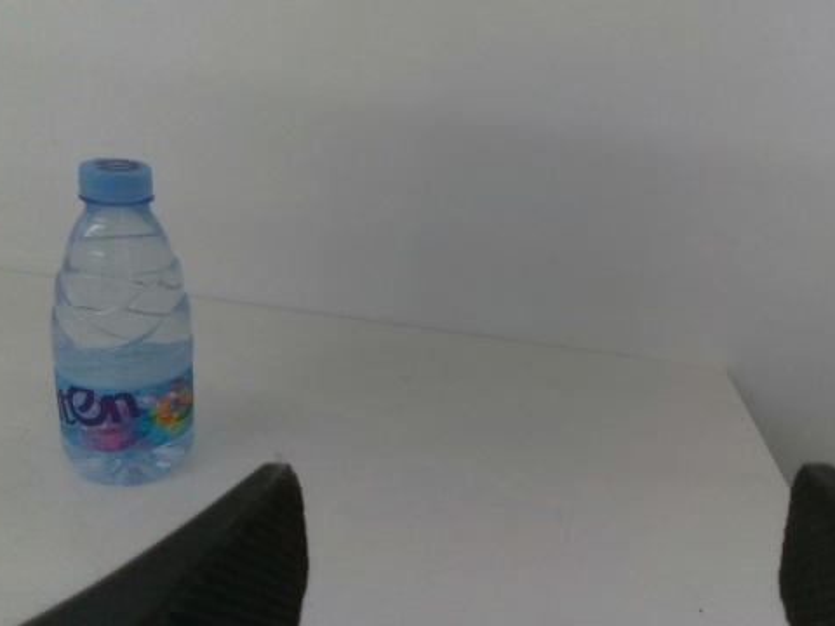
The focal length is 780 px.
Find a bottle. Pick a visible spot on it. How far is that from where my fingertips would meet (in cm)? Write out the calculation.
Where the fingertips would meet: at (541, 529), depth ≈ 11.9 cm
Bottle: at (119, 310), depth ≈ 38.0 cm
Forward = object depth - fingertip depth = 38.0 - 11.9 = 26.1 cm
Right of the fingertips ≈ -18.7 cm
Down from the fingertips ≈ -3.5 cm
Total distance = √(forward² + right² + down²) = √(26.1² + (-18.7)² + (-3.5)²) = 32.3 cm
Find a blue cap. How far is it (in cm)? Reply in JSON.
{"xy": [115, 179], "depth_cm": 36.7}
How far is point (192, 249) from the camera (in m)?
0.635
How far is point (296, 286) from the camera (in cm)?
64.7
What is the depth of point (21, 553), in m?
0.362
